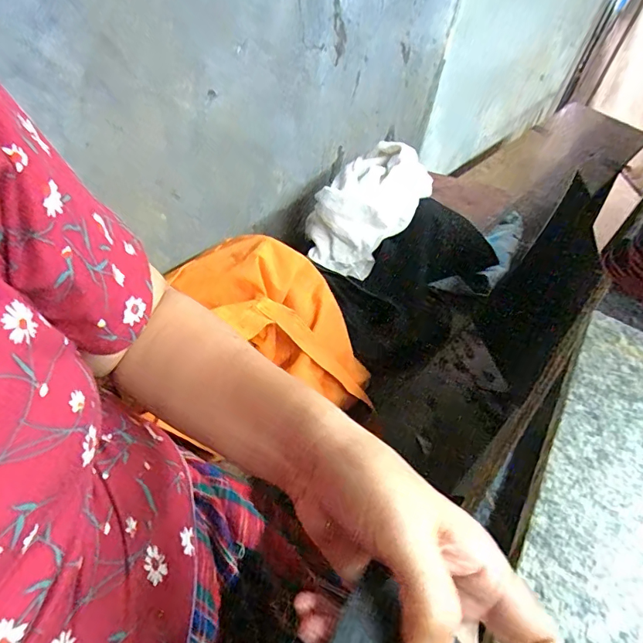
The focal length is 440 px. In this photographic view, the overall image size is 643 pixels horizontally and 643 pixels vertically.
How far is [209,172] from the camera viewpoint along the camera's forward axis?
2.054ft

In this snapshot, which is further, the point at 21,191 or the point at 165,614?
the point at 165,614

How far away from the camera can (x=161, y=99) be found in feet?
1.663

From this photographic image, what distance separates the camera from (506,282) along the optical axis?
2.350ft

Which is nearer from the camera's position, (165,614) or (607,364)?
(165,614)

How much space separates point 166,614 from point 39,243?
0.754 ft

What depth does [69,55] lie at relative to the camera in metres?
0.417

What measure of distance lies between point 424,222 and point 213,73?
0.354 metres

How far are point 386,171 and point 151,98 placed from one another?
0.359 metres

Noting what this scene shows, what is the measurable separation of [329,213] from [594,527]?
20.93 inches

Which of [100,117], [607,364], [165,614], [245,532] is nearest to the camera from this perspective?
[165,614]

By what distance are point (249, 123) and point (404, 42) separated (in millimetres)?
396

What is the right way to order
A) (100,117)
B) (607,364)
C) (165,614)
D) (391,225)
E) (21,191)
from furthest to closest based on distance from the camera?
(391,225) > (100,117) > (607,364) > (165,614) > (21,191)

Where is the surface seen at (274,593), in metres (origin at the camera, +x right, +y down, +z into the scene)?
(-0.039, 0.226, 0.369)

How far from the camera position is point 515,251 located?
0.772m

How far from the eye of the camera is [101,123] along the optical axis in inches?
18.57

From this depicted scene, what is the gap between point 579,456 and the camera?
0.890 ft

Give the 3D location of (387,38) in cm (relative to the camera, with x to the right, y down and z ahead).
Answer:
(11.8, -50.5, 79.1)

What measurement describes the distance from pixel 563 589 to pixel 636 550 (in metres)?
0.052

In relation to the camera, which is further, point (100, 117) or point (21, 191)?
point (100, 117)

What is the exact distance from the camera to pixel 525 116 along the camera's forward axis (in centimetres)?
149.4

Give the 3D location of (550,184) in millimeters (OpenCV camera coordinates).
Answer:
(544, -326, 1054)

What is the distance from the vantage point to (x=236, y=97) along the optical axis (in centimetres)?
58.8
